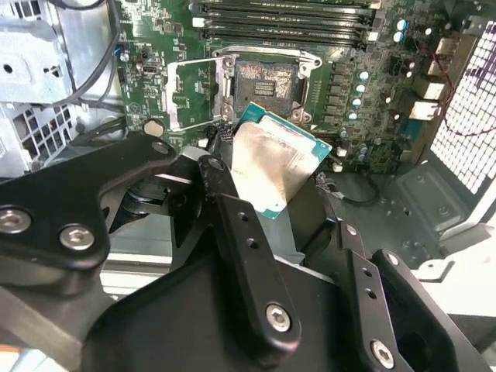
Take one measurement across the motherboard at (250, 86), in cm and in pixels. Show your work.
True size ≈ 30.4 cm
Edge pixels: (122, 86), (447, 86)
Apparent size = 447 - 122 = 325 px
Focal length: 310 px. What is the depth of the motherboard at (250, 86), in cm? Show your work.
Distance from the camera = focal length · true size / apparent size = 310 · 30.4 / 325 = 29.0 cm
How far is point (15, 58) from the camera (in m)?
0.212
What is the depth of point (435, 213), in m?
0.251
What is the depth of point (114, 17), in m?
0.261
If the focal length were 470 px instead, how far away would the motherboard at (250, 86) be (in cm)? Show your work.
Distance from the camera = focal length · true size / apparent size = 470 · 30.4 / 325 = 44.0 cm
